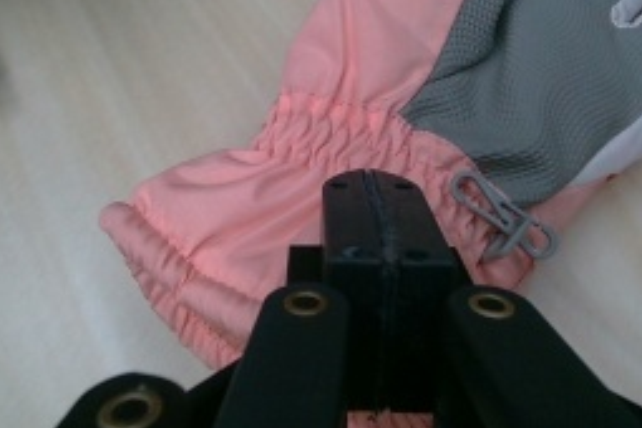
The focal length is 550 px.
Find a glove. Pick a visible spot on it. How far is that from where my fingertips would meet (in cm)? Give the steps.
Where the fingertips would meet: at (354, 205), depth ≈ 11.2 cm
Glove: at (502, 64), depth ≈ 15.8 cm
Forward = object depth − fingertip depth = 15.8 − 11.2 = 4.6 cm
Right of the fingertips ≈ 4.6 cm
Down from the fingertips ≈ -3.8 cm
Straight-line distance = √(forward² + right² + down²) = √(4.6² + 4.6² + (-3.8)²) = 7.5 cm
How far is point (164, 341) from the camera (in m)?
0.15
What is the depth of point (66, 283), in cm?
16.3
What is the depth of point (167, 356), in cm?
15.1
